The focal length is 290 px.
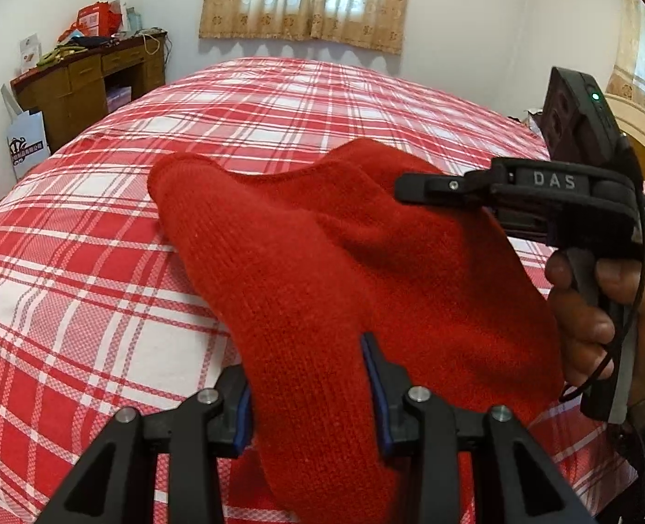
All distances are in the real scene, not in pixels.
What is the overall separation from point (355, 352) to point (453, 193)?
115mm

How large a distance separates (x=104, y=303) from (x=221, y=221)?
0.11 m

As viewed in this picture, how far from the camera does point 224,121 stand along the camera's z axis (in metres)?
0.38

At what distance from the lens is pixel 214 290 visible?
0.353 feet

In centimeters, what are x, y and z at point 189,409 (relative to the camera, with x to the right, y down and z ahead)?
(-3.8, 4.2, 6.7)

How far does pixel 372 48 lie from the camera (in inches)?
62.22

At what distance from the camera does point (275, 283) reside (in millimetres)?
101

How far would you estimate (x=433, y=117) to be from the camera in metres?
0.60

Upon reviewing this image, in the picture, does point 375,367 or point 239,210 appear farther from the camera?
point 239,210

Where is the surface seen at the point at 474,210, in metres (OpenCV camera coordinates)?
(0.094, -0.032, 0.157)

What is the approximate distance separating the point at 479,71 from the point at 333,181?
2380 mm

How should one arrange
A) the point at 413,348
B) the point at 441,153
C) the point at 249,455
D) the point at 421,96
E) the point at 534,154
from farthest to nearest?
1. the point at 421,96
2. the point at 534,154
3. the point at 441,153
4. the point at 413,348
5. the point at 249,455

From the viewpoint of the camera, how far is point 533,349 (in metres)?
0.13

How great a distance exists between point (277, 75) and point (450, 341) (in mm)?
822

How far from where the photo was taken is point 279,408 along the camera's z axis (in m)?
0.08

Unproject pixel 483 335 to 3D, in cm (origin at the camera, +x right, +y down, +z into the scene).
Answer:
(9.4, 4.2, 14.3)

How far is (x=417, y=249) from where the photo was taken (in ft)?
0.51

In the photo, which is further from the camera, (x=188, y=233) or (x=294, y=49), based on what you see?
(x=294, y=49)

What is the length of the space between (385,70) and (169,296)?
2206 mm

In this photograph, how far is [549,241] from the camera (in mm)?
130

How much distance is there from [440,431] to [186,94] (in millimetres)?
632

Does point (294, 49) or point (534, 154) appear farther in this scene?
point (294, 49)

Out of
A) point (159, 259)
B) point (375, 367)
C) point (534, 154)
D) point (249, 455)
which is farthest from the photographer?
point (534, 154)
